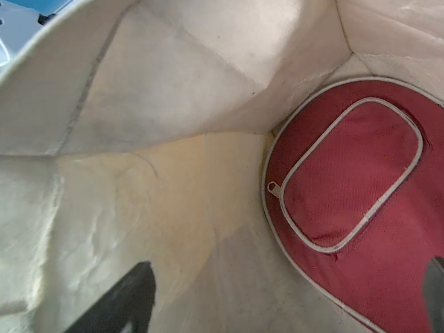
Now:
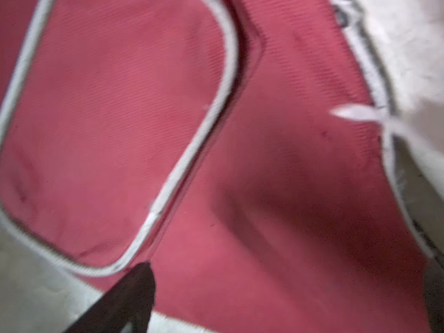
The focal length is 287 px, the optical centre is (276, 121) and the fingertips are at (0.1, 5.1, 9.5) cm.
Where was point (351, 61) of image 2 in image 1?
out of view
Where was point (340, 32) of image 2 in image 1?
out of view
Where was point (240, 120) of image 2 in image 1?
[416, 186]
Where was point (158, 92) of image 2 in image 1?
[377, 165]
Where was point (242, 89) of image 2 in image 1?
[420, 166]
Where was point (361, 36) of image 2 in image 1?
out of view
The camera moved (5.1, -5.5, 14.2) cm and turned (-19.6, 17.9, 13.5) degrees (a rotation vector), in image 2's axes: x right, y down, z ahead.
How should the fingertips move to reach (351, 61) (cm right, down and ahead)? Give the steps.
Same point in image 1: out of view, so can't triangulate
Depth by eye ~ 10.7 cm
Right of the camera = (x - centre x) * depth / focal length = (351 - 276) * 10.7 / 287 = 2.8 cm
Down from the camera = (y - centre y) * depth / focal length = (61 - 121) * 10.7 / 287 = -2.2 cm
Offset = (right, down, depth) - fingertips = (2.8, -2.2, 10.7) - (0.1, 5.1, 9.5) = (2.7, -7.3, 1.2) cm
Between the fingers? no
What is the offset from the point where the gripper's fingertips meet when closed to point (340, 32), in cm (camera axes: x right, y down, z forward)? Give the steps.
Same point in image 1: out of view, so can't triangulate
Depth by eye ~ 10.3 cm
Right of the camera ~ 2.3 cm
Down from the camera ~ -3.0 cm
Offset = (right, down, depth) - fingertips = (2.3, -3.0, 10.3) - (0.1, 5.1, 9.5) = (2.2, -8.1, 0.8) cm
Between the fingers? no
